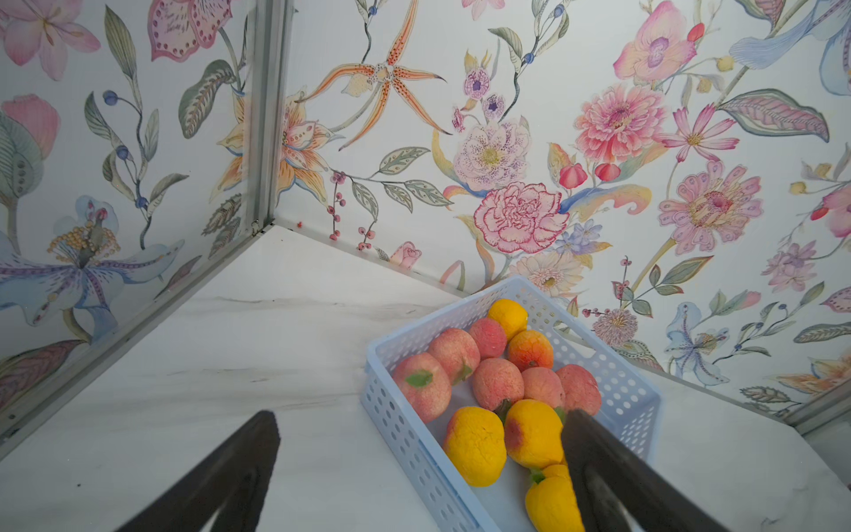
On a mirror-reversed display of this view, which side of the green leaf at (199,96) would the red peach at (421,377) show up on, left or right? Return JSON.
Answer:
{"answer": "left"}
Sweeping the yellow fruit at (474,444) farther from the green leaf: fingers go on which side of the yellow fruit at (474,444), left or right, in the camera view? Return JSON.
Answer:
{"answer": "left"}
Cutting away the image from the top down, is the green leaf gone before the yellow fruit at (474,444)? Return JSON.
Answer:
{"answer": "yes"}
